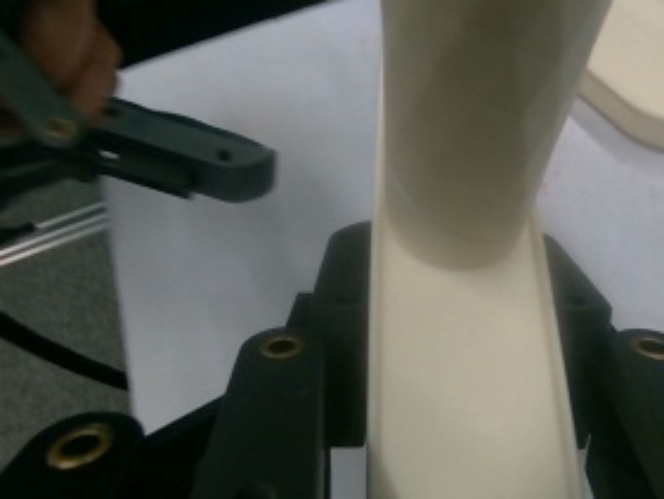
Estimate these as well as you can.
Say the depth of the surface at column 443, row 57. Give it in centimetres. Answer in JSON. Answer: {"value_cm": 5.9}
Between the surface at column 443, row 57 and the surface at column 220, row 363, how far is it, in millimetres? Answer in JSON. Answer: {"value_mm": 160}
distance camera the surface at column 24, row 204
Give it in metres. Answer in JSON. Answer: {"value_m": 1.266}
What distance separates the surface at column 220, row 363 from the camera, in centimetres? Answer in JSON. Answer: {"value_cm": 19.6}
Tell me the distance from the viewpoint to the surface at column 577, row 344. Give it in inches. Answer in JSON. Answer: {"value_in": 3.0}
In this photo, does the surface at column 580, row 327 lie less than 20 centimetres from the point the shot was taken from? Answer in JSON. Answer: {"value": true}
